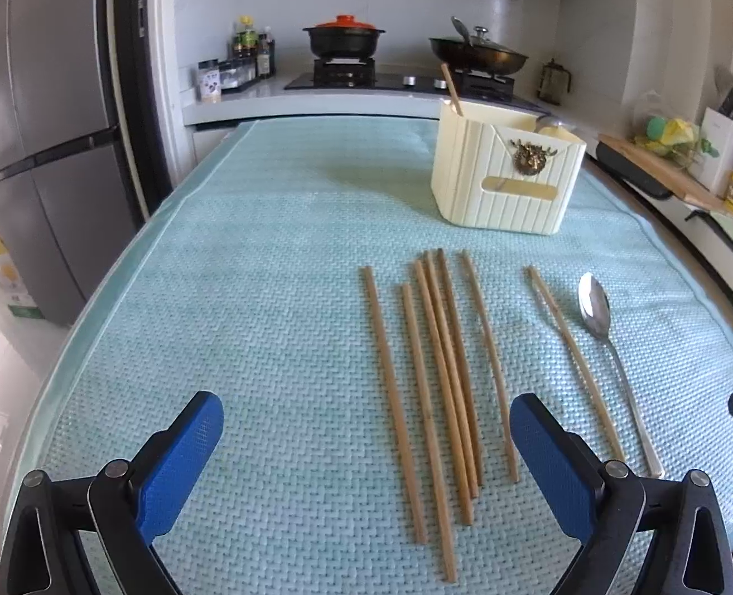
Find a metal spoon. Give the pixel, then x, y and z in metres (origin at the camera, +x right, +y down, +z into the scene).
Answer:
[604,335], at (0.217, 0.035, 0.258)

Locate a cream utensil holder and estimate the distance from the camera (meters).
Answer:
[507, 179], 0.339 meters

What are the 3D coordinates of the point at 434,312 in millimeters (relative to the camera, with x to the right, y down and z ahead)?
(56, 12, 279)

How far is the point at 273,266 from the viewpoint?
0.32 metres

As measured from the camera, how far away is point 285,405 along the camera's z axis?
21.1 cm

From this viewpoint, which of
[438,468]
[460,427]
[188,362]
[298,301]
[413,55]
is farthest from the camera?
[413,55]

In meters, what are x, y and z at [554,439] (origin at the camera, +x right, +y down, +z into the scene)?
(0.052, 0.040, 0.080)

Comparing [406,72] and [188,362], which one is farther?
[406,72]

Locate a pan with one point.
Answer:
(479,54)

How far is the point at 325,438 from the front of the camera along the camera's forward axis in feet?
0.64

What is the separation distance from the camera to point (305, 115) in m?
0.73

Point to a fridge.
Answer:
(44, 123)

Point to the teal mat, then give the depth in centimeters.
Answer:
(267, 274), 30.7 centimeters

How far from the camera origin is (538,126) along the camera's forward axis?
38.1cm

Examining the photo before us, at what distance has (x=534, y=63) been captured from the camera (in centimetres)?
105.8

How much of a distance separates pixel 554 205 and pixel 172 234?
0.45 m

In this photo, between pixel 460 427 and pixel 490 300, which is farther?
pixel 490 300

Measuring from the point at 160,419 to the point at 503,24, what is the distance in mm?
1551

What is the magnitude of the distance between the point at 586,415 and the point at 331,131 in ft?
2.15

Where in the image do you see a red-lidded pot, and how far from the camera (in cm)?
(343, 37), 77.7 cm

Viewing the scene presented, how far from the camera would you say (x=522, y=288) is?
0.31 meters

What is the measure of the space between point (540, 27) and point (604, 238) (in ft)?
3.98

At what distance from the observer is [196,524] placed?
14.4 cm
